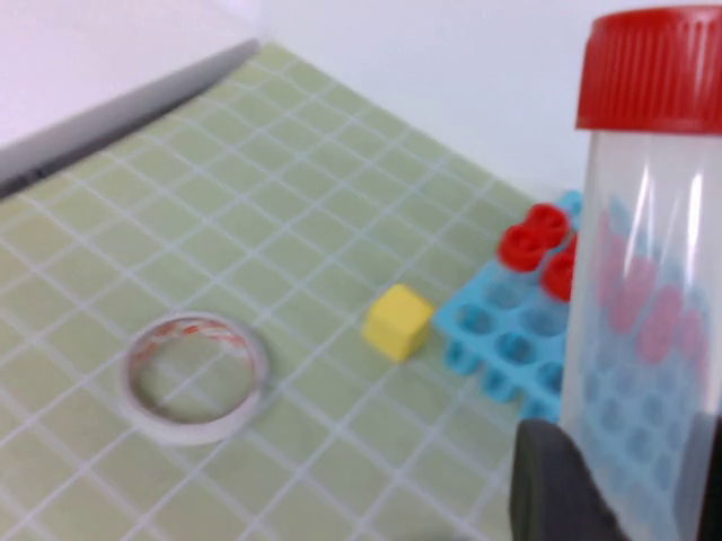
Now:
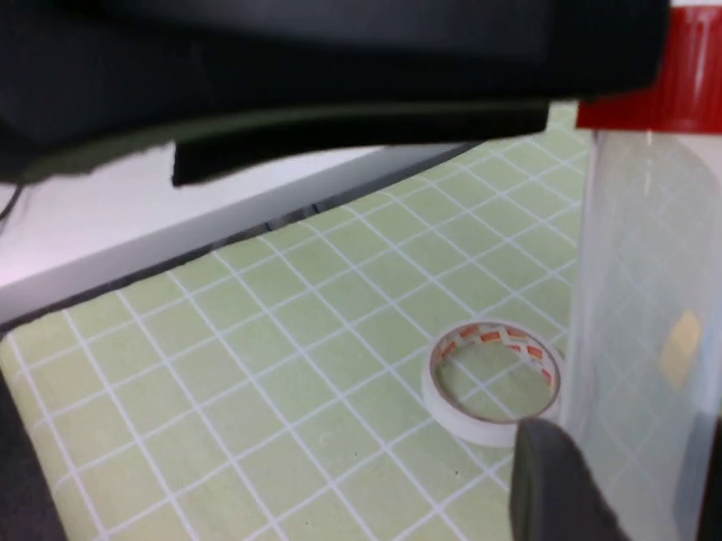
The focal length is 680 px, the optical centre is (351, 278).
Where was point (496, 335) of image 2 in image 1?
[196, 328]
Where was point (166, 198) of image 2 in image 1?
out of view
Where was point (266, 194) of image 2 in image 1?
out of view
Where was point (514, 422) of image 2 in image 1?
[215, 417]
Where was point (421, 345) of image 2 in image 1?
[118, 349]
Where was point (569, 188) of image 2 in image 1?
[263, 160]
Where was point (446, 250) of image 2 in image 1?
[141, 238]
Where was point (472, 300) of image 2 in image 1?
[171, 291]
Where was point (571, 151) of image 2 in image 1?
[264, 119]
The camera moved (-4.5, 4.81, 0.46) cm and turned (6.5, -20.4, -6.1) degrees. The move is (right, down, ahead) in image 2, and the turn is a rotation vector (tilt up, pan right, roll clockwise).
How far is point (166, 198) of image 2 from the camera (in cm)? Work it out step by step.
Same point in image 1: out of view, so can't triangulate
Depth by eye ~ 60.7 cm
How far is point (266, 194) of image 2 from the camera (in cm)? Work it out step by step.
Same point in image 1: out of view, so can't triangulate
Depth by eye ~ 61.6 cm
